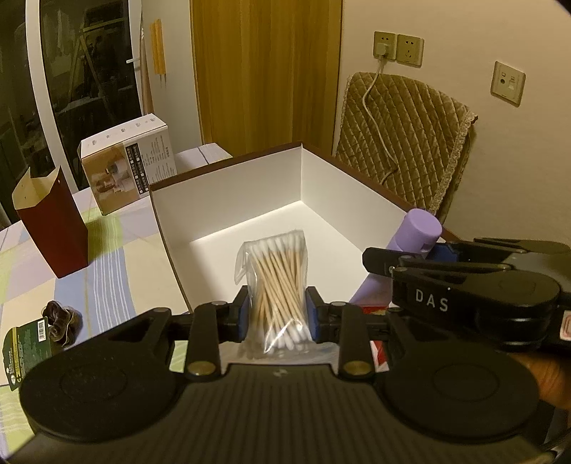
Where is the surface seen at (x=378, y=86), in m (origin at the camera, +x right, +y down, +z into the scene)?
(0.290, -0.416, 0.670)

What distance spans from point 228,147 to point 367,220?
0.529 metres

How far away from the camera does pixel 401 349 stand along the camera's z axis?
6.7 centimetres

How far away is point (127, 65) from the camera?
1.226 metres

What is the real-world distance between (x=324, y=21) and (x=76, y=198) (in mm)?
885

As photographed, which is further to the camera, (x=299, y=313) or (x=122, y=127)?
(x=122, y=127)

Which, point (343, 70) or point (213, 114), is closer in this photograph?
point (213, 114)

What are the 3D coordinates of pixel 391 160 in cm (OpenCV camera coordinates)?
(32.7, -19.7, 71.7)

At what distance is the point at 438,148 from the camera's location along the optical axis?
57.4 centimetres

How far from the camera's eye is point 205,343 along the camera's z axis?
0.072 m

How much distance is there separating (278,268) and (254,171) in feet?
0.878

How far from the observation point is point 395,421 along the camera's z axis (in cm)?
4.0

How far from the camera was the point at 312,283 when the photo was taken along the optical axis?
1.141 ft

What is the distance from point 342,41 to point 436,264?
917 millimetres

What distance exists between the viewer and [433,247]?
0.175 m

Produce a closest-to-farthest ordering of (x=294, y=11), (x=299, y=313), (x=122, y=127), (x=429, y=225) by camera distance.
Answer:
(x=299, y=313) → (x=429, y=225) → (x=122, y=127) → (x=294, y=11)

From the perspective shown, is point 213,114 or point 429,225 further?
point 213,114

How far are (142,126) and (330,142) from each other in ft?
2.390

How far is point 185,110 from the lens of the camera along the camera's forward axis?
0.723m

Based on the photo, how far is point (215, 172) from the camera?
1.178 feet

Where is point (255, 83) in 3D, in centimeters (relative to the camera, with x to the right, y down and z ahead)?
(-7.0, -40.8, 67.4)

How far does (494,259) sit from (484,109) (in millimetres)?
599

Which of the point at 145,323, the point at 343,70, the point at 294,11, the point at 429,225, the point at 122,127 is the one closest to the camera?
the point at 145,323
